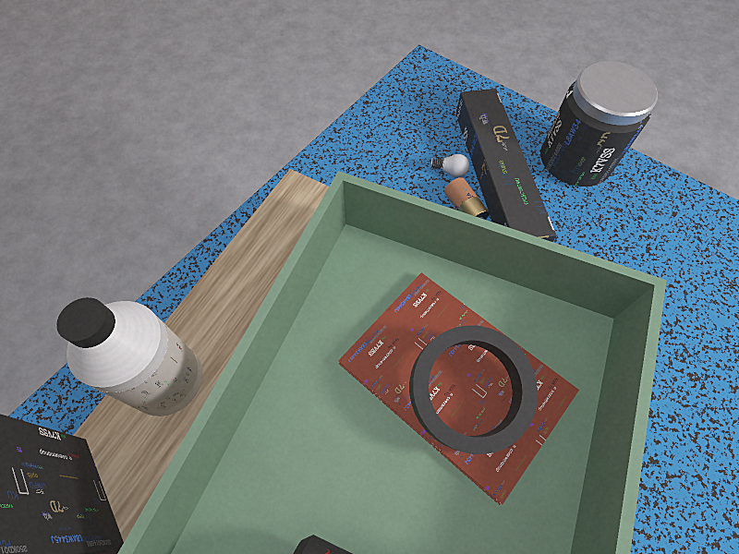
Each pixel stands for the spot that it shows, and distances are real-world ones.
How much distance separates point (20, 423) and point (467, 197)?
1.392 ft

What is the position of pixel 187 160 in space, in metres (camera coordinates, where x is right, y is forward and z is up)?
(-0.631, 1.610, 0.404)

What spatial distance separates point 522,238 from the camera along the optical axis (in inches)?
15.99

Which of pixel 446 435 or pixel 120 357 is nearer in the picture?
pixel 120 357

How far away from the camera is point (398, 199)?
426 millimetres

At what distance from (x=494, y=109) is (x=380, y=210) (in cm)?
20.3

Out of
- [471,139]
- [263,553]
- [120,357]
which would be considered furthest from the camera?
[471,139]

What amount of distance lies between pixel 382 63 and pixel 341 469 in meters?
1.779

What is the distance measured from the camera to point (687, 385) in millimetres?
423

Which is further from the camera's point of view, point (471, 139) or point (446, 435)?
point (471, 139)

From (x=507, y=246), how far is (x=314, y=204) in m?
0.214

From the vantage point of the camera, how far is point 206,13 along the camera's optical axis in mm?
1990

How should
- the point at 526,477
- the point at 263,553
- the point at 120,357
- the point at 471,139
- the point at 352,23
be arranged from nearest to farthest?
1. the point at 120,357
2. the point at 263,553
3. the point at 526,477
4. the point at 471,139
5. the point at 352,23

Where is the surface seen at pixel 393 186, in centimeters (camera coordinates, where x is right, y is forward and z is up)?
(2.8, 52.8, 10.3)

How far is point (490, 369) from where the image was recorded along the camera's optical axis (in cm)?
41.5

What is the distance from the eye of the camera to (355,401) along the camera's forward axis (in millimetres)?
411

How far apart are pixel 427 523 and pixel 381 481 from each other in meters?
0.047

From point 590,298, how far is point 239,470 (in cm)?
34.8

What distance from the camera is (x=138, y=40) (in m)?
1.905

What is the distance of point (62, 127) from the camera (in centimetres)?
167.7

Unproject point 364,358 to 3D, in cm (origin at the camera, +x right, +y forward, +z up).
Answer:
(-0.5, 41.9, -7.4)

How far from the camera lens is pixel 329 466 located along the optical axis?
38.6 cm
